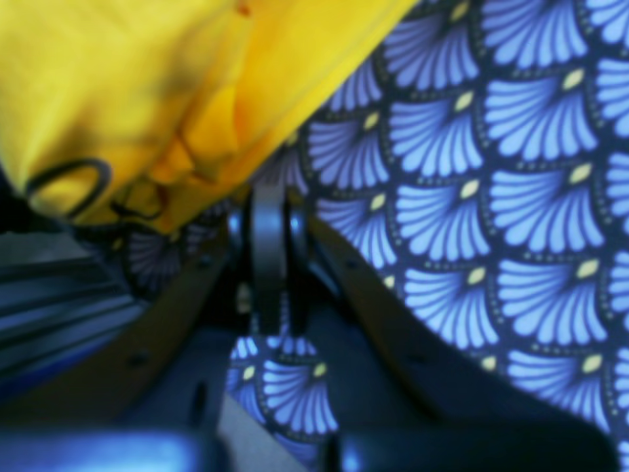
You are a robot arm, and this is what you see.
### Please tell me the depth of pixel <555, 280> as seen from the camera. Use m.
0.113 m

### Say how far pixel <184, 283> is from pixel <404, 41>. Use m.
0.101 m

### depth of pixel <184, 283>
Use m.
0.076 m

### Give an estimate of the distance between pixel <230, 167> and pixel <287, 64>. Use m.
0.039 m

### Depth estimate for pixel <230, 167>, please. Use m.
0.128 m

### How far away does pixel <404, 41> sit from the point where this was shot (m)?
0.117 m

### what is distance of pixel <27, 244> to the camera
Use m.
1.071 m

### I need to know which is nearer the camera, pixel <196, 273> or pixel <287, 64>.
Pixel <196, 273>

